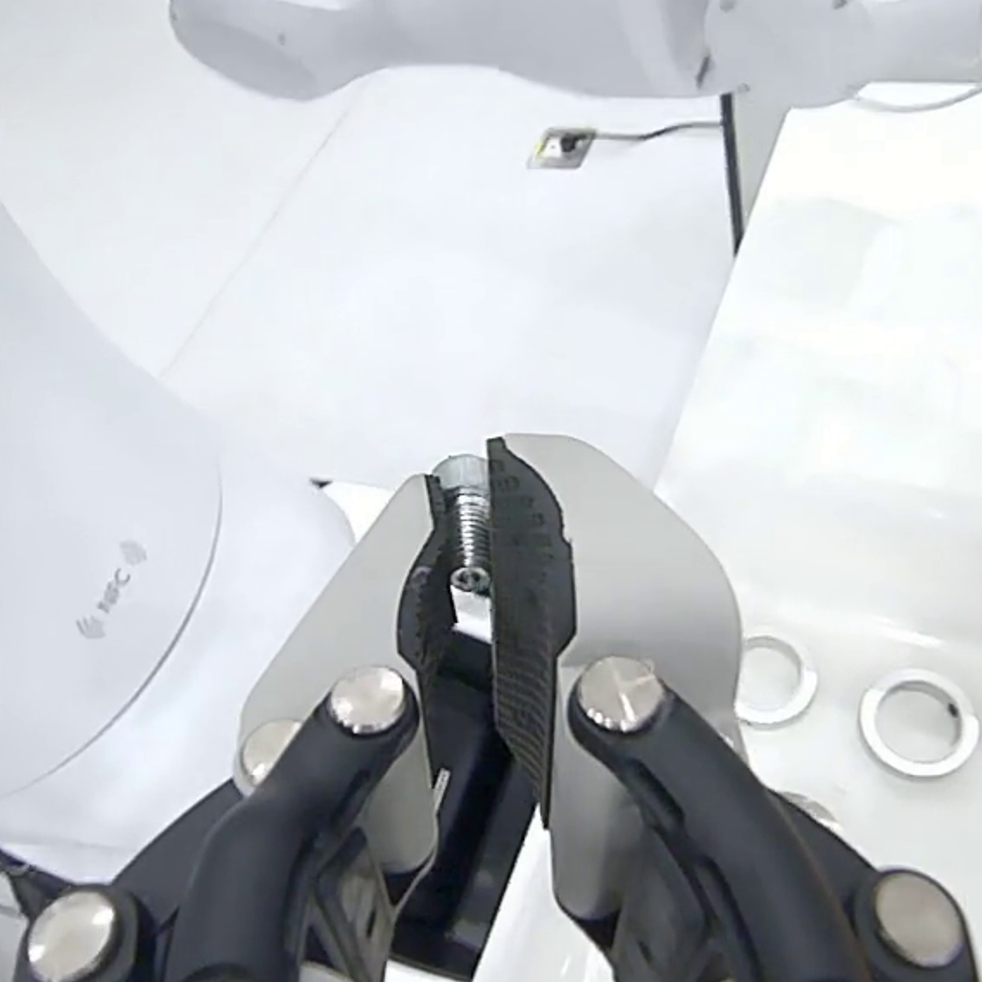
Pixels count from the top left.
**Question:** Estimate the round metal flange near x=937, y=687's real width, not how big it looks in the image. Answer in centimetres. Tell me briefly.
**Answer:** I'd say 4.8 centimetres.

